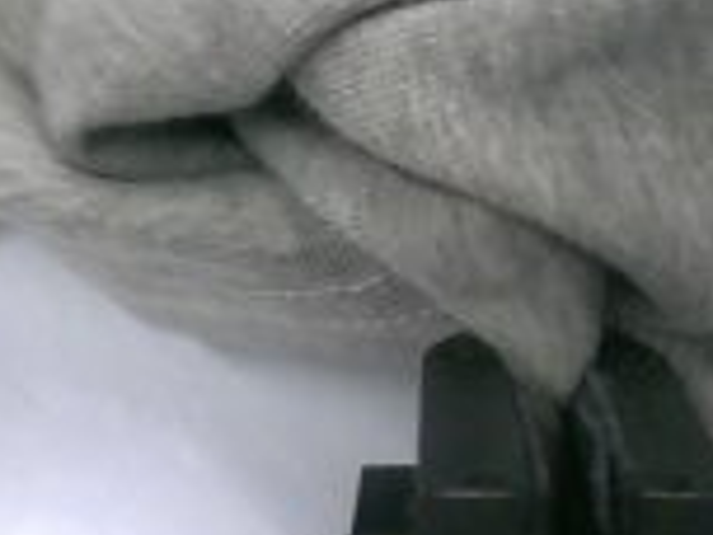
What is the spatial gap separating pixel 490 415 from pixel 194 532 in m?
0.05

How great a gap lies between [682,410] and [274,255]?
0.140 feet

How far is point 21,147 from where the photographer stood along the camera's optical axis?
107mm

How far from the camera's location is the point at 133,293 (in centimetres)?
13.3

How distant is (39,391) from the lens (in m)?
0.14

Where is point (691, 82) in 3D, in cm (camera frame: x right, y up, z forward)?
(2.8, 1.6, 8.6)

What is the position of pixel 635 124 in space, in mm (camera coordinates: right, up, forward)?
(24, 12, 87)

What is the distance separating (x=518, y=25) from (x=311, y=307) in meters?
0.04

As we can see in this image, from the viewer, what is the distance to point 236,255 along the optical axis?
105 millimetres

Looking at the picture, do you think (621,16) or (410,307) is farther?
(410,307)

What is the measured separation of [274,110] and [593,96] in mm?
31

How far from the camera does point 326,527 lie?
0.12 metres

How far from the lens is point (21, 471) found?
0.431ft

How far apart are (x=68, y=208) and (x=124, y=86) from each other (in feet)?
0.05

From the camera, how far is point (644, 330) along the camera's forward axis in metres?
0.10

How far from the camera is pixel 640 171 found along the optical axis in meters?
0.09

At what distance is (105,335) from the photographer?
0.14m

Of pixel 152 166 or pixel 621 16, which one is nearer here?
pixel 621 16

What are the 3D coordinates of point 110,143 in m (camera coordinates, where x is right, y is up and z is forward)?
(-0.024, 0.012, 0.106)
